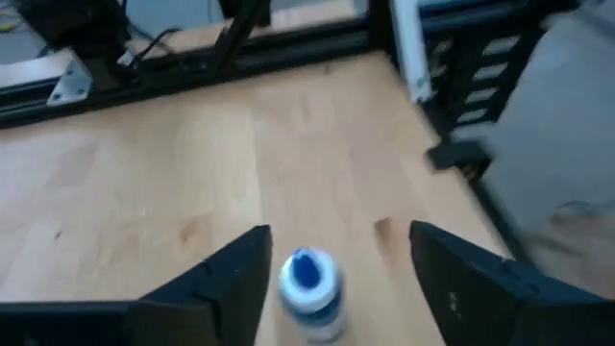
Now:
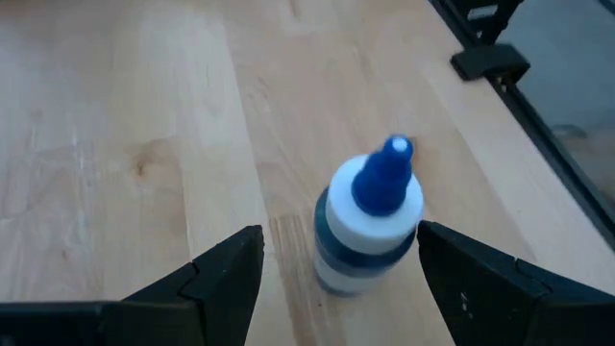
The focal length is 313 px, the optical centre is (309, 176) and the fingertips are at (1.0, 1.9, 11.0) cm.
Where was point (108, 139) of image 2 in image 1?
[165, 214]
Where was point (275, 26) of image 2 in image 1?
[291, 127]
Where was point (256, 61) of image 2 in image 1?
[273, 155]
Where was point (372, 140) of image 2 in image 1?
[353, 221]
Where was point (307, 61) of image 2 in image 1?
[311, 155]
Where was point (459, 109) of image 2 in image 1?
[427, 194]
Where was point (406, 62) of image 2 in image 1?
[388, 156]
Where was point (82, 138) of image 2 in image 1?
[147, 213]
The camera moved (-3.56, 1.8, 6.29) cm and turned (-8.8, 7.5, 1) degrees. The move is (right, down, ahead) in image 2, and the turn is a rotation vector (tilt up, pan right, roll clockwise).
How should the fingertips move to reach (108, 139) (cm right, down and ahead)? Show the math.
Match in image 1: (165, 214)
Lens distortion: small
Without the rotation = (165, 214) rotated by (8.8, -7.5, -1) degrees = (114, 170)
Shift in y = 170 - 139 = 31 px
Pixels from centre = 170 - 176 = -6 px
Depth = (focal length * move down - pixels from centre * move ahead) / shift = (313 * 1.8 - (-6) * 6.29) / 31 = (563.4 - (-37.74)) / 31 = 601.14 / 31 = 19.4 cm
Right of the camera ~ -12.7 cm
Down from the camera ~ -2.3 cm
Offset = (right, down, depth) - fingertips = (-12.7, -2.3, 19.4) - (1.0, 1.9, 11.0) = (-13.7, -4.2, 8.4) cm
Between the fingers? no
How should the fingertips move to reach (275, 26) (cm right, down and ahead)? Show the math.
Match in image 1: (291, 127)
Lens distortion: small
Without the rotation = (291, 127) rotated by (8.8, -7.5, -1) degrees = (246, 75)
Shift in y = 75 - 26 = 49 px
Pixels from centre = 75 - 176 = -101 px
Depth = (focal length * move down - pixels from centre * move ahead) / shift = (313 * 1.8 - (-101) * 6.29) / 49 = (563.4 - (-635.29)) / 49 = 1198.69 / 49 = 24.5 cm
Right of the camera ~ -2.7 cm
Down from the camera ~ -11.9 cm
Offset = (right, down, depth) - fingertips = (-2.7, -11.9, 24.5) - (1.0, 1.9, 11.0) = (-3.7, -13.8, 13.5) cm
Between the fingers? no
